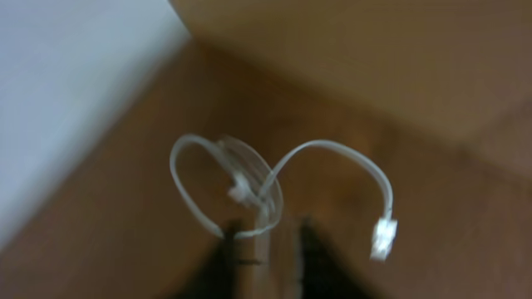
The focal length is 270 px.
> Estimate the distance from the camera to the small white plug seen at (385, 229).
about 0.279 meters
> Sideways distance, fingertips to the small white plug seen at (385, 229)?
right: 0.125 meters
